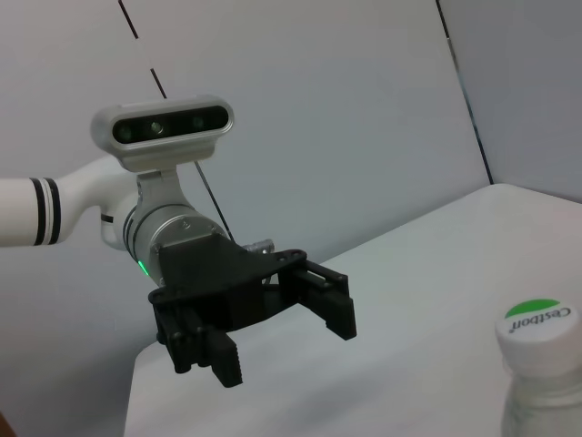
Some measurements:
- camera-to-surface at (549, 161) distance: 71cm
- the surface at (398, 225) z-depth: 86cm
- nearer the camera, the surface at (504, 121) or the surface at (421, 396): the surface at (421, 396)
